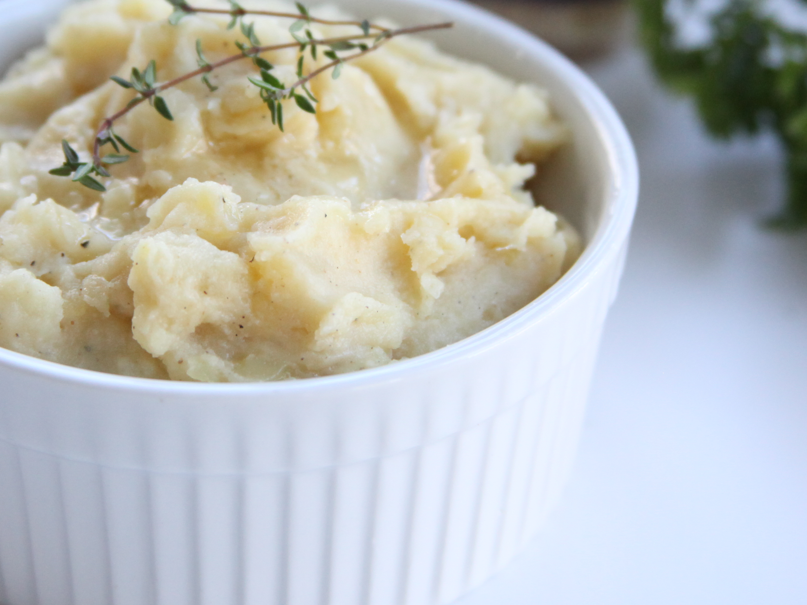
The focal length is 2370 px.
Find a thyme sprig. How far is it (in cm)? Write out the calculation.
Pixel: (247, 50)
Edge pixels: (62, 142), (452, 23)
Apparent span = √((452 − 62)² + (142 − 23)²) = 408 px
Physical span ≈ 5.4 cm
Distance from the camera = focal length × physical span ÷ apparent span = 2370 × 5.4 ÷ 408 = 31.4 cm
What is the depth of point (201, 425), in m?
0.284
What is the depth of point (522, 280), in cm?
31.3
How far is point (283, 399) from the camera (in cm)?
28.3
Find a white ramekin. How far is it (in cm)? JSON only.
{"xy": [231, 457], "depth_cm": 28.7}
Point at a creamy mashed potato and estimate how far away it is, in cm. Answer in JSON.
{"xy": [219, 202], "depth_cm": 30.1}
